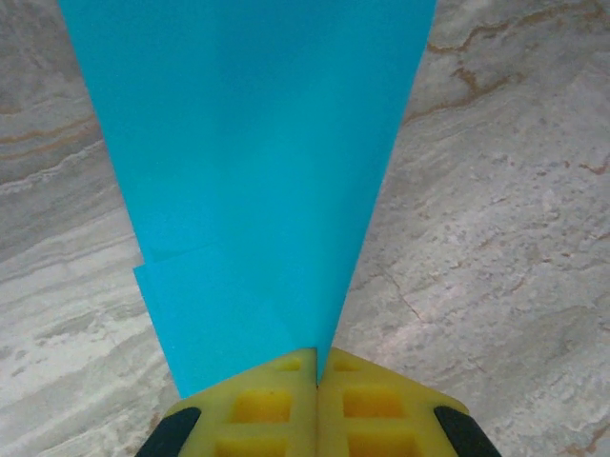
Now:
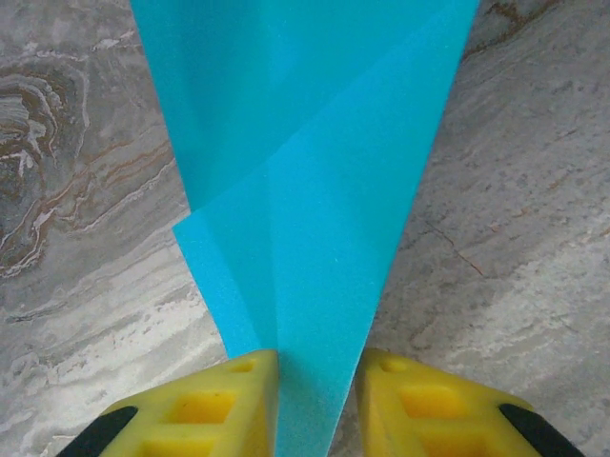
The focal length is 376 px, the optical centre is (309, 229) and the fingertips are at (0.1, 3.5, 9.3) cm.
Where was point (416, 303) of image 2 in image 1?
[360, 344]
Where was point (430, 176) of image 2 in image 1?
[387, 220]
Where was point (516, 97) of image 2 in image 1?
[465, 159]
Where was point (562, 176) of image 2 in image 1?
[491, 237]
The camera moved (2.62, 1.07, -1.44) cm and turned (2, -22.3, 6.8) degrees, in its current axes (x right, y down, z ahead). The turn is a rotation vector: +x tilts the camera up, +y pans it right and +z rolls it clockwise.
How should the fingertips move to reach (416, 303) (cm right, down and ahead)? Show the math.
In image 1: (360, 344)
Lens distortion: small
Without the rotation = (360, 344) rotated by (-2, 22.3, -6.8) degrees = (545, 360)
Parallax in x = 545 - 416 = 129 px
Pixels from centre = 545 - 309 = 236 px
Depth = (focal length * move right - pixels from centre * move ahead) / parallax = (376 * 2.62 - 236 * (-1.44)) / 129 = (985.12 - (-339.84)) / 129 = 1324.96 / 129 = 10.3 cm
Right of the camera = (x - centre x) * depth / focal length = (416 - 309) * 10.3 / 376 = 2.9 cm
Down from the camera = (y - centre y) * depth / focal length = (303 - 229) * 10.3 / 376 = 2.0 cm
Offset = (right, down, depth) - fingertips = (2.9, 2.0, 10.3) - (0.1, 3.5, 9.3) = (2.8, -1.5, 1.0) cm
Would the fingertips close on that exact spot? maybe
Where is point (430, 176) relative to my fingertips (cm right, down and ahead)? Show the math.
In image 1: (387, 220)
Lens distortion: small
Without the rotation = (387, 220) rotated by (-2, 22.3, -6.8) degrees = (561, 212)
Parallax in x = 561 - 430 = 131 px
Pixels from centre = 561 - 309 = 252 px
Depth = (focal length * move right - pixels from centre * move ahead) / parallax = (376 * 2.62 - 252 * (-1.44)) / 131 = (985.12 - (-362.88)) / 131 = 1348 / 131 = 10.3 cm
Right of the camera = (x - centre x) * depth / focal length = (430 - 309) * 10.3 / 376 = 3.3 cm
Down from the camera = (y - centre y) * depth / focal length = (176 - 229) * 10.3 / 376 = -1.5 cm
Offset = (right, down, depth) - fingertips = (3.3, -1.5, 10.3) - (0.1, 3.5, 9.3) = (3.2, -5.0, 1.0) cm
Would the fingertips close on that exact spot? no
